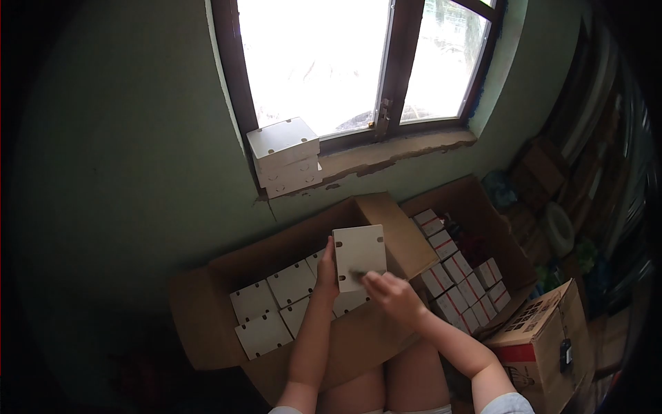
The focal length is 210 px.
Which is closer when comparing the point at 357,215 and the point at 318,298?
the point at 318,298

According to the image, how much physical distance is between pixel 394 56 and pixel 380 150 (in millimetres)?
271

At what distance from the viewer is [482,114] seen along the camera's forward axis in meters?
0.620

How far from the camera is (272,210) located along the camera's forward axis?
518 millimetres

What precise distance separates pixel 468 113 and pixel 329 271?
76.4cm

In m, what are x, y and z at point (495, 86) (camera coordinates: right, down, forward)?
(0.573, -0.449, 0.506)

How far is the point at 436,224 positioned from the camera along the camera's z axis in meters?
0.922

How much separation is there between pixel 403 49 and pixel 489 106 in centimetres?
45.6

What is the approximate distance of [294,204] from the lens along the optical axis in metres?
0.537

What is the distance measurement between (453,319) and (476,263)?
1.284 feet

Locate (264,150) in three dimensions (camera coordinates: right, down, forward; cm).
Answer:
(-14.1, -11.5, 38.5)

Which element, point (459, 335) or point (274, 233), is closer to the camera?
point (459, 335)

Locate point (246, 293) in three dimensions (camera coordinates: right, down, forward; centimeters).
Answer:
(-27.1, 25.0, 56.4)

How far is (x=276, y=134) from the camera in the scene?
410mm

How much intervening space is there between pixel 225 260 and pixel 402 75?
0.679 m

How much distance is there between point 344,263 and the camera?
0.424m

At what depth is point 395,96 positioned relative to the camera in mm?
513

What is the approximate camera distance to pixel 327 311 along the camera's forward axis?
41.7 centimetres

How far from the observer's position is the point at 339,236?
43.7 centimetres

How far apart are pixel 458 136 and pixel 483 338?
730 mm

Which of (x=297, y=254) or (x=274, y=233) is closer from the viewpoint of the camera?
(x=274, y=233)
